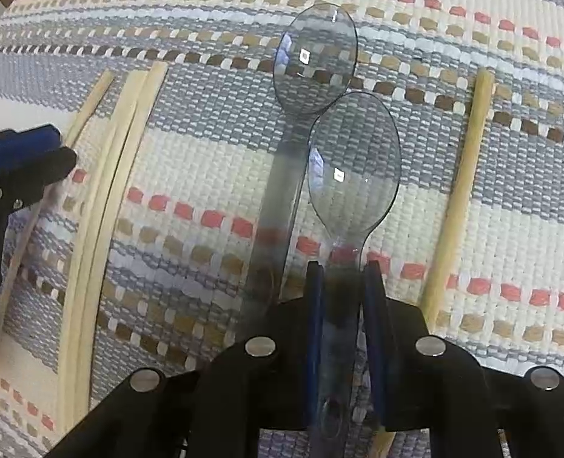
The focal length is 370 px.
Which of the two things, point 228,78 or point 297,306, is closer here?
point 297,306

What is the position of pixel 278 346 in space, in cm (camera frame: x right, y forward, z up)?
(-0.2, 8.5, -2.7)

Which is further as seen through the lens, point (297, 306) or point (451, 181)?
point (451, 181)

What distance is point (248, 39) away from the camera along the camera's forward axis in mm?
158

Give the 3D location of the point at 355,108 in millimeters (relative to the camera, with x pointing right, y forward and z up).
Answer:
(29, 141, 48)

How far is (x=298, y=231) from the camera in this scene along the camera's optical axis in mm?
138

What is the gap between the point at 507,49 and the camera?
0.133 m

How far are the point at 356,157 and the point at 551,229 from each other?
8.4 centimetres

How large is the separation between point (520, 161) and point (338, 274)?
3.36 inches

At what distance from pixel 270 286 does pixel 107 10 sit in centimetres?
19.3

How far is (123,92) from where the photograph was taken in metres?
0.166

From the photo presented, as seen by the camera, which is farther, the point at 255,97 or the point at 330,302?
the point at 255,97

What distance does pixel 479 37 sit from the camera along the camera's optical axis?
13.7 cm

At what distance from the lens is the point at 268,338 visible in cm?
8.8

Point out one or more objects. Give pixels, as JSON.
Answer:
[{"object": "clear grey plastic spoon", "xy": [353, 168]}]

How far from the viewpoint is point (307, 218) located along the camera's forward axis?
0.453 ft

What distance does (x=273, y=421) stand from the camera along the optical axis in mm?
73

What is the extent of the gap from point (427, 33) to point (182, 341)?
16.8 centimetres
